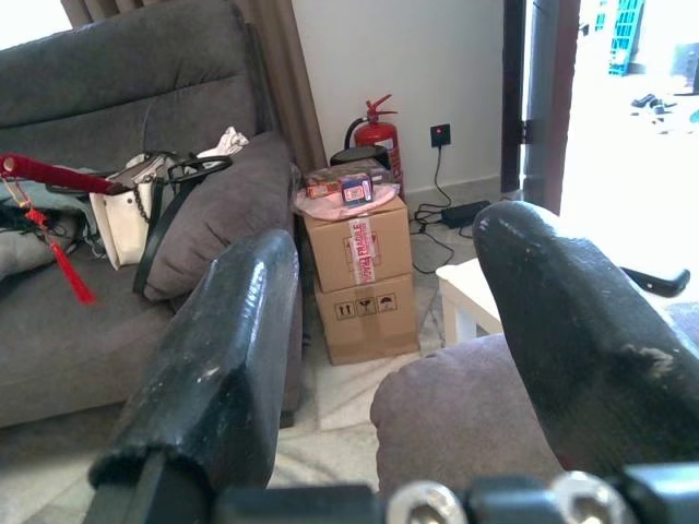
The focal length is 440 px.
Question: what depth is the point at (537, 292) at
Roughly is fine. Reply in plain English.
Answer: I'd estimate 72mm.

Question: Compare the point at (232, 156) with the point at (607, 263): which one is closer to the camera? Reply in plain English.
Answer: the point at (607, 263)

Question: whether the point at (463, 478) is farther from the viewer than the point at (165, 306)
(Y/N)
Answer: N.

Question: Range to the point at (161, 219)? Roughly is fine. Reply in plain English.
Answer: 797mm or so.

